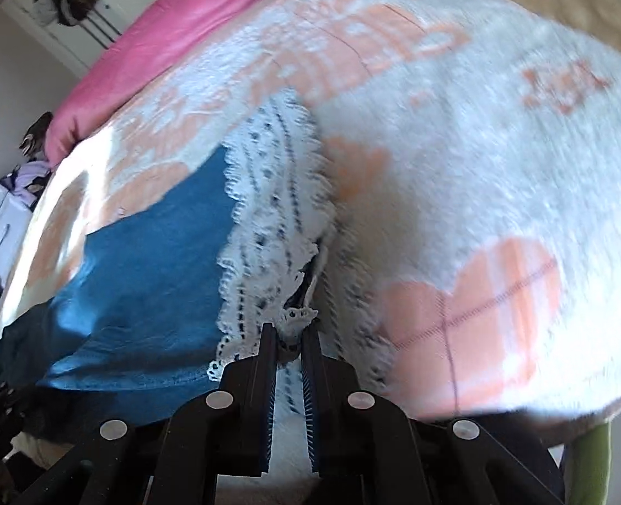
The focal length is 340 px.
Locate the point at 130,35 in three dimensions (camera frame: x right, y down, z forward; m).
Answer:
(-0.630, -0.787, 0.906)

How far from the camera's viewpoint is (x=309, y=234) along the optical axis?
155 millimetres

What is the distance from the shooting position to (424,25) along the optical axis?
242mm

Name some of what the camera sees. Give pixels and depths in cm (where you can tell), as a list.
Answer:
- blue cloth (153, 282): 22.7 cm
- lace hem (274, 210)

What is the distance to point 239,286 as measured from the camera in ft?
0.531

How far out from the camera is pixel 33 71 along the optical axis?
1.928 meters

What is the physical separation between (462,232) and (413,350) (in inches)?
2.19

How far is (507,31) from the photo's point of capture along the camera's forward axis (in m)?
0.187

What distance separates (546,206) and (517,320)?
2.11 inches

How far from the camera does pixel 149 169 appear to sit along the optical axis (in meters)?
0.388

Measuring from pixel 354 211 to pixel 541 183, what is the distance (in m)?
0.098

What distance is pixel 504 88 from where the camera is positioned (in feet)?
0.540

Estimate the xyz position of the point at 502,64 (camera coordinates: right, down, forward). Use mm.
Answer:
(131, -124, 174)

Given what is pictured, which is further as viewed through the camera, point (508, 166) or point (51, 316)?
point (51, 316)

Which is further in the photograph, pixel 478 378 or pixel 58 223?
pixel 58 223

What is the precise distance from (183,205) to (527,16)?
1.071 feet

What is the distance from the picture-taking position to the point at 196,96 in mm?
441

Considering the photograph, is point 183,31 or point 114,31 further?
point 114,31
